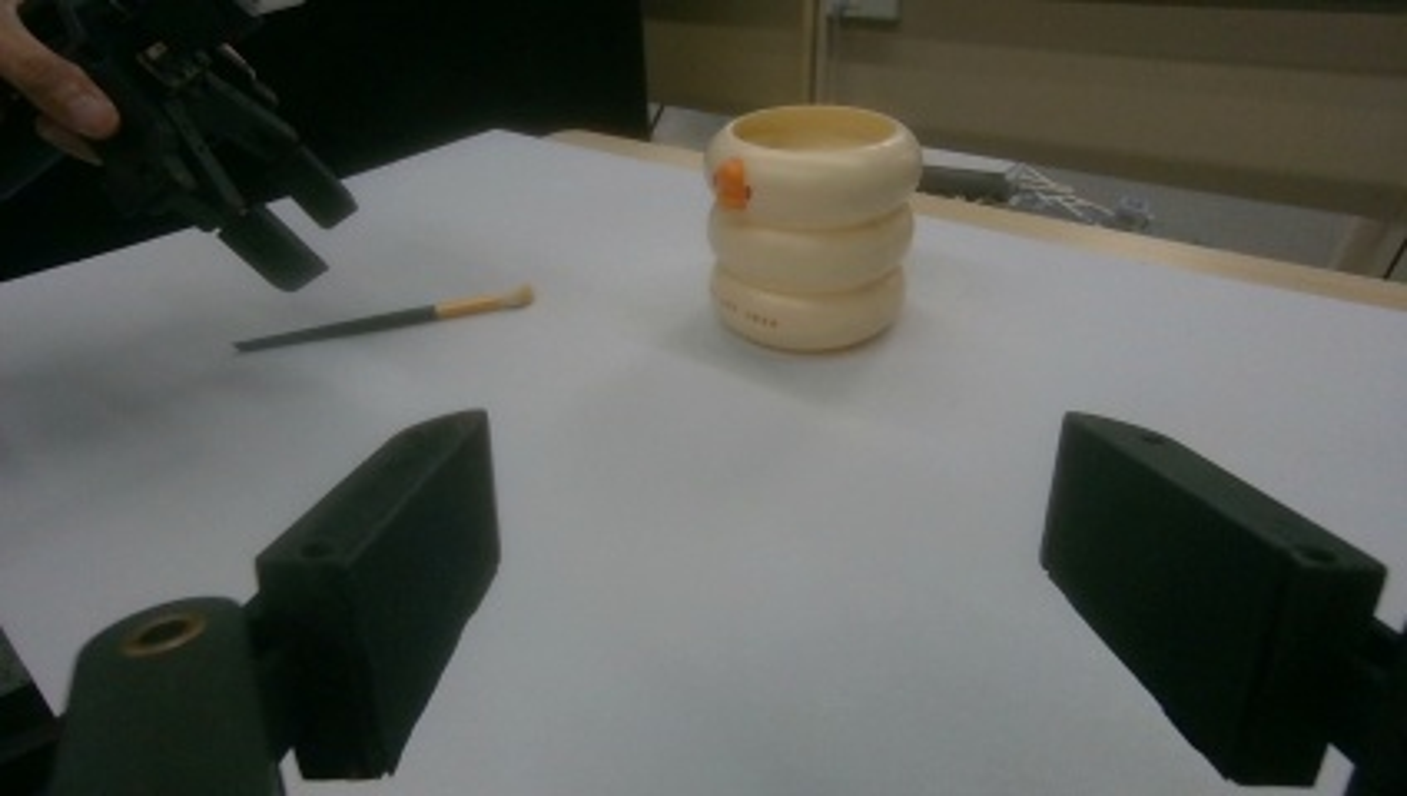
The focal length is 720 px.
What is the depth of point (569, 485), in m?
0.296
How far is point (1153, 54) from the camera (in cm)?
143.3
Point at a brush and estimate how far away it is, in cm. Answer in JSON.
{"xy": [383, 320], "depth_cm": 41.2}
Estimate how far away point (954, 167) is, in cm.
245.2
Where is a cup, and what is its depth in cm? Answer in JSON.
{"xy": [814, 223], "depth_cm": 32.3}
